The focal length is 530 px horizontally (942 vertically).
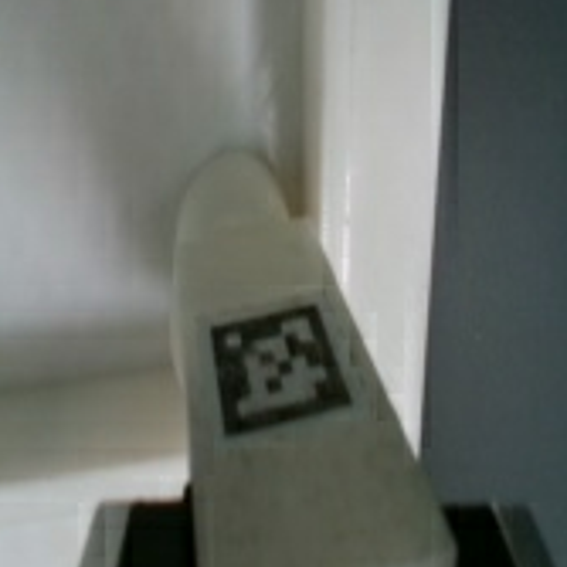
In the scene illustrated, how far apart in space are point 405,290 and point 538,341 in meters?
0.066

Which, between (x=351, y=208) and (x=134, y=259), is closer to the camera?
(x=351, y=208)

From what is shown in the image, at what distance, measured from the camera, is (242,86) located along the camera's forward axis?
13.8 centimetres

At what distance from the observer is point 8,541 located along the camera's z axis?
13.4 cm

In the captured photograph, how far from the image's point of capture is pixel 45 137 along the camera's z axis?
0.448 ft

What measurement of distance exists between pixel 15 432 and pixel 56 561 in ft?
0.074

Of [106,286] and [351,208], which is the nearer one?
[351,208]

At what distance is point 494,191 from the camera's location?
0.512ft

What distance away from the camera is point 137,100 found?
13.6 centimetres

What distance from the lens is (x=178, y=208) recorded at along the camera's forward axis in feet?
0.472

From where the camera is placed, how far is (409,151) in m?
0.119

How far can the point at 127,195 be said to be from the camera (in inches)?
5.58

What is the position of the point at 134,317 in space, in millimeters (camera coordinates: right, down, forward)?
(-42, 5, 149)

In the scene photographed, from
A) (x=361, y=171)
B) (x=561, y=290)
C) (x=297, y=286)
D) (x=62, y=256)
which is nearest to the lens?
(x=297, y=286)

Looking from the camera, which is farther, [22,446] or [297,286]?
[22,446]

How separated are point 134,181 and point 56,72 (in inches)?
0.95

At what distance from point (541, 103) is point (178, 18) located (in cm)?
10.1

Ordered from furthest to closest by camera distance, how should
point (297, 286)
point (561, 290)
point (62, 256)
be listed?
point (561, 290), point (62, 256), point (297, 286)

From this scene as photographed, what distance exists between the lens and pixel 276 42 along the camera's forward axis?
0.446 ft

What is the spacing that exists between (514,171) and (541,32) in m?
0.022

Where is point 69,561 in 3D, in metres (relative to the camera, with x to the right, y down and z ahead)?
(-0.054, 0.040, 0.136)

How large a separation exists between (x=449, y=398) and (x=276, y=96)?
7.9 centimetres

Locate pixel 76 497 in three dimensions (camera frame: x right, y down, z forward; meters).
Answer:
(-0.052, 0.030, 0.134)
